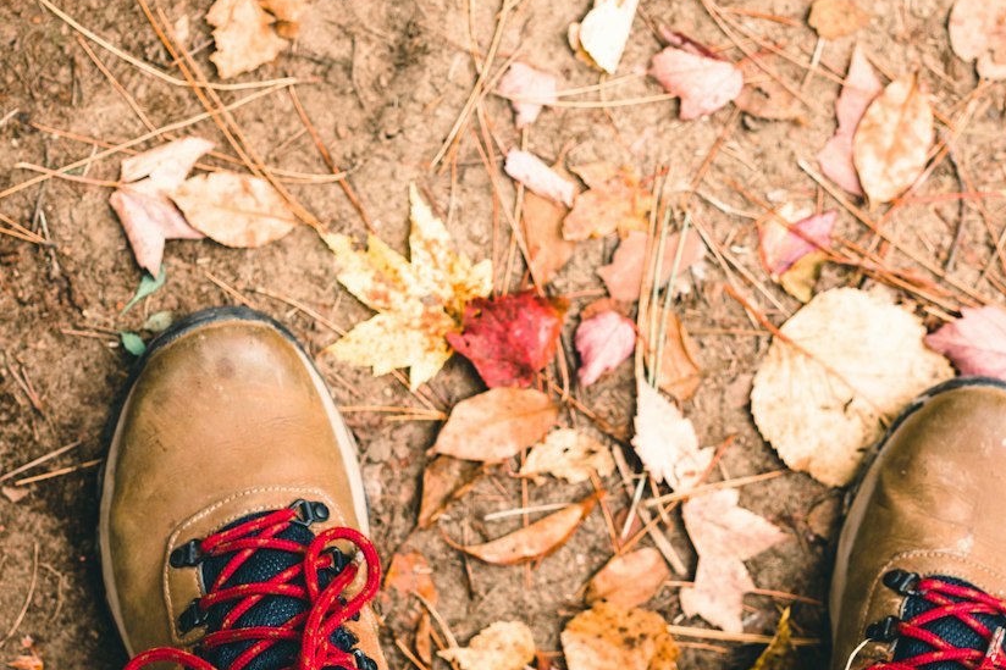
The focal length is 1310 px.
What's the grasp width for the yellow maple leaf at (407, 297)?
0.070 m

For my lab report, what is the width of the fallen leaf at (839, 378)?
0.083 m

What distance separates the fallen leaf at (839, 378) from the camera?
0.564 m

Guess how far the hiking boot at (259, 582) is from the lens.
0.516 m

